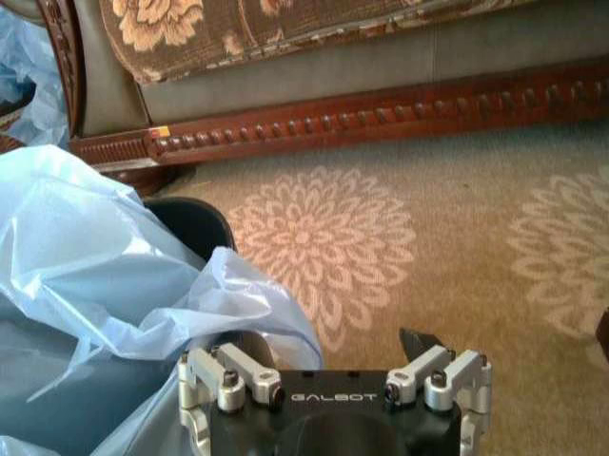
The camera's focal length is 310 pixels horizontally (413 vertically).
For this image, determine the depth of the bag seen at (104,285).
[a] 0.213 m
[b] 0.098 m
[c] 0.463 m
a
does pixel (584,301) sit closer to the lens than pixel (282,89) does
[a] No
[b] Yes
b
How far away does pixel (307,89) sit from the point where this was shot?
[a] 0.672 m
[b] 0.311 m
a
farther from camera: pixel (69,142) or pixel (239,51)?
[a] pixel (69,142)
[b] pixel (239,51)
a
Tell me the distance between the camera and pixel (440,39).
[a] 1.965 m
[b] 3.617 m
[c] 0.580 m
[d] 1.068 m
c
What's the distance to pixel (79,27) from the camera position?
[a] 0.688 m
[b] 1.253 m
a
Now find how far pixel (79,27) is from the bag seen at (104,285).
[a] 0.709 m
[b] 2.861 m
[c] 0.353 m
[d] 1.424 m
a
